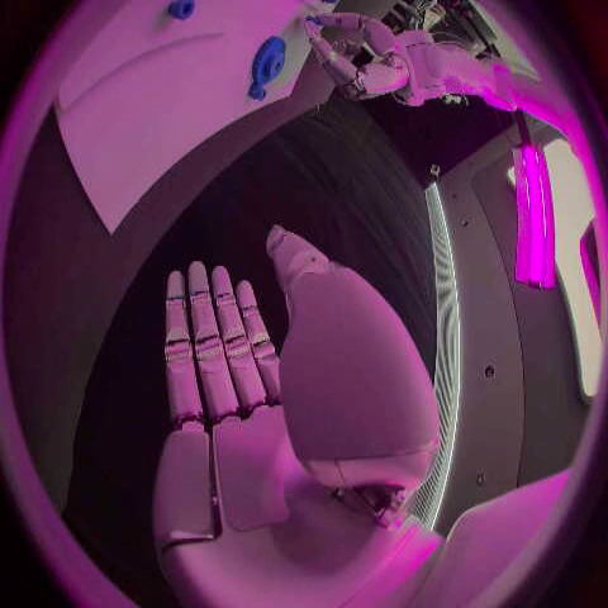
Operator: Estimate, in the real 3D scene, the distance from the surface at (419, 241) to the surface at (389, 223). Give it in m.
Robot: about 0.6 m
Operator: Compute the depth of the surface at (393, 243) in camera coordinates. Give it in m.
Robot: about 1.2 m
Operator: The surface at (419, 241) — depth in m?
Robot: about 1.5 m
Operator: Tell me the distance from the viewpoint to the surface at (409, 327). Give it in m.
Robot: about 1.1 m
Operator: Estimate the distance from the camera to the surface at (389, 223). Give it in m.
Robot: about 1.2 m
Operator: Need the farther of the surface at (443, 364) and the surface at (390, 265) from the camera.
Robot: the surface at (443, 364)
Operator: Would the surface at (422, 281) be more than 0.6 m from the camera in this shot? Answer yes or no.
Robot: yes
